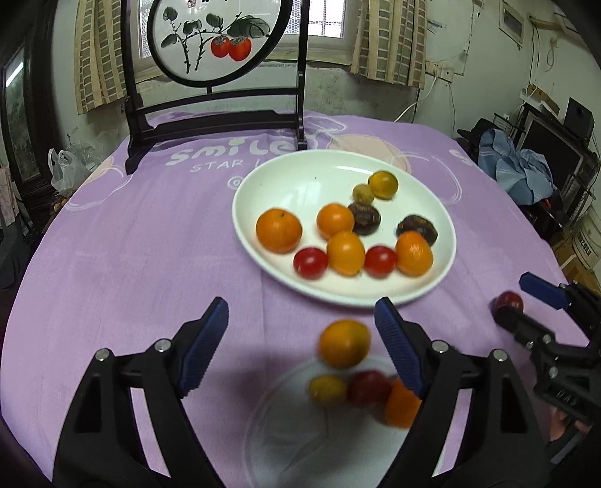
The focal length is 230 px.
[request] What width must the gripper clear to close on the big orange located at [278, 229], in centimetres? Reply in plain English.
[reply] That'd be about 4.3cm.
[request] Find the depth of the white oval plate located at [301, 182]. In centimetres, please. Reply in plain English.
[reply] About 31.5cm.
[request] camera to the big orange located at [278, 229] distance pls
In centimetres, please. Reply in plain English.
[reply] It's about 20.7cm away.
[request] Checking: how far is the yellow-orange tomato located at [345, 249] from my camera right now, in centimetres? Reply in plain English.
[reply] The camera is 19.6cm from the yellow-orange tomato located at [345, 249].
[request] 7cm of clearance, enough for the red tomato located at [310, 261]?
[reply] yes
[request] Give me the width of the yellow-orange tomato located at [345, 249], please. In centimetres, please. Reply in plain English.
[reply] It measures about 3.5cm.
